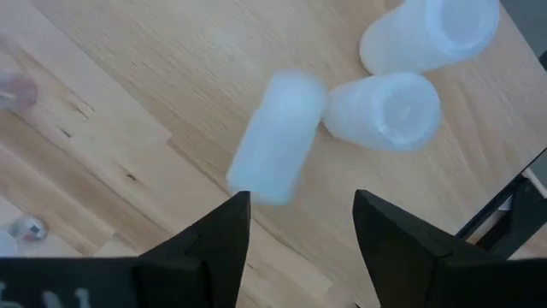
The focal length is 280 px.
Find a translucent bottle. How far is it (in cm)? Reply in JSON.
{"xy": [433, 32], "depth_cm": 10.7}
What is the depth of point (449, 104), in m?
0.17
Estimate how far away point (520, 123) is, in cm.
18.1
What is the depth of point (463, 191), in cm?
18.4
